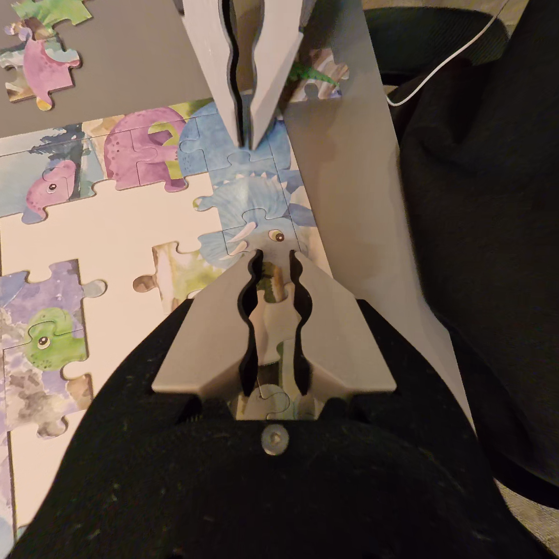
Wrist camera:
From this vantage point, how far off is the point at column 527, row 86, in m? 0.109 metres.
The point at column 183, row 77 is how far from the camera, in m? 0.179 metres.
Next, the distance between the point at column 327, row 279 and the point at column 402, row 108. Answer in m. 0.171 metres.
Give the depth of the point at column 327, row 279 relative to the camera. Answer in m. 0.109 metres.
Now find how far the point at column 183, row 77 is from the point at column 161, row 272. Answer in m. 0.152 metres.
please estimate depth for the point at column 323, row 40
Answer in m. 0.190 metres.
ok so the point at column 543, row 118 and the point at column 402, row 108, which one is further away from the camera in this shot The point at column 402, row 108.
